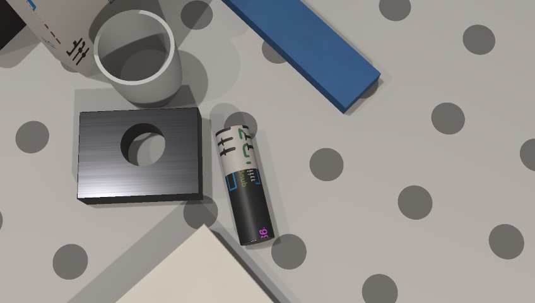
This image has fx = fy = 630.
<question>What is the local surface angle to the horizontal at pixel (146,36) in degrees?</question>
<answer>87°</answer>
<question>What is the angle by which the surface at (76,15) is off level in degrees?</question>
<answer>90°</answer>
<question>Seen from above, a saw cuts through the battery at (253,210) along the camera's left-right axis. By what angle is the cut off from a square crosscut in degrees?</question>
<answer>12°</answer>
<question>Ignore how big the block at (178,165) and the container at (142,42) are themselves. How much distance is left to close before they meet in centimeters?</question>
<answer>0.5 centimeters</answer>
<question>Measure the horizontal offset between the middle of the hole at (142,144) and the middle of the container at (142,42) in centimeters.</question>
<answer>5.0 centimeters</answer>
